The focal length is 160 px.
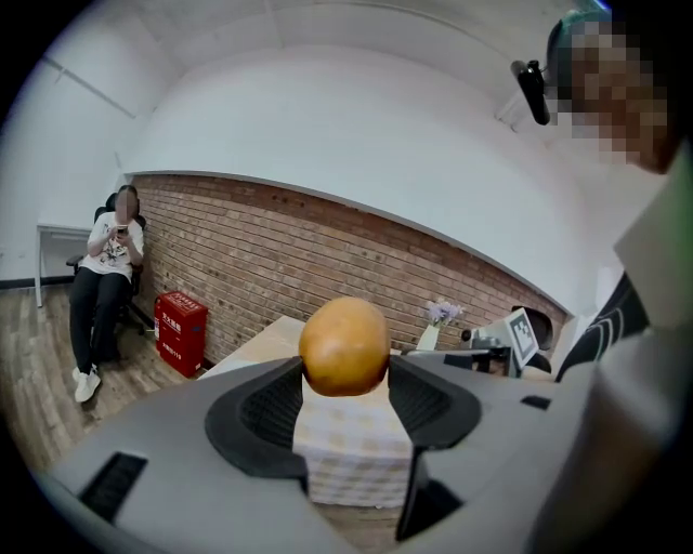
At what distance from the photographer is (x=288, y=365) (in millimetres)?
81

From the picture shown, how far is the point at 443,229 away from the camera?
823mm

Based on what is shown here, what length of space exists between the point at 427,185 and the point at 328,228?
629mm

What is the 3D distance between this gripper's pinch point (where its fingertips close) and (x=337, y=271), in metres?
0.854

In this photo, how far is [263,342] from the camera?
1.710 feet

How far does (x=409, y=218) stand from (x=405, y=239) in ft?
0.535

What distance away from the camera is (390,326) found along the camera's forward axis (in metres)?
0.974

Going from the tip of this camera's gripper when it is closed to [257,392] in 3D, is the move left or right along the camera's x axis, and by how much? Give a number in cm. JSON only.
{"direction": "left", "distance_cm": 4.2}

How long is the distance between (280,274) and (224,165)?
826 millimetres

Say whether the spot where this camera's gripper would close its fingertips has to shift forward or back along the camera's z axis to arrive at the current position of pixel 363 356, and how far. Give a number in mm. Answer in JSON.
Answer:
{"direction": "back", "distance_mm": 21}

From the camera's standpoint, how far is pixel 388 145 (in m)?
0.795

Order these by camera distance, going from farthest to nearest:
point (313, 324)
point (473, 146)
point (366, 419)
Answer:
point (473, 146) → point (366, 419) → point (313, 324)

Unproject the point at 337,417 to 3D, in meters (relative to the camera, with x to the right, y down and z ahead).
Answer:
(-0.021, 0.331, 0.314)

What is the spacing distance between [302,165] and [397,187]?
545 mm

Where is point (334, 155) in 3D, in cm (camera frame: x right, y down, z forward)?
(-6.8, -68.4, 79.8)

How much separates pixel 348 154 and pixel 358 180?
18.1 cm

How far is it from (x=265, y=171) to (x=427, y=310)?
1.294 meters

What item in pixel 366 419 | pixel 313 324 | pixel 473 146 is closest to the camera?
pixel 313 324

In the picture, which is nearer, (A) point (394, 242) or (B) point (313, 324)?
(B) point (313, 324)

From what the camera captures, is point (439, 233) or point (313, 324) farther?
point (439, 233)

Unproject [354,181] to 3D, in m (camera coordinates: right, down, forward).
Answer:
(0.046, -0.512, 0.806)

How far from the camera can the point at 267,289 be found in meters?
0.958

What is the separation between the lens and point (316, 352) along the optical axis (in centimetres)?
9.0

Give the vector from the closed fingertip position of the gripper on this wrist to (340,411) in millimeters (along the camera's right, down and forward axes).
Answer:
(-22, 278, 222)

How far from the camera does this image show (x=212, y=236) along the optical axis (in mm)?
946

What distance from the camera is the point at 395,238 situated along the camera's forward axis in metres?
0.952

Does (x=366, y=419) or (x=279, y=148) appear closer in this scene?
(x=366, y=419)
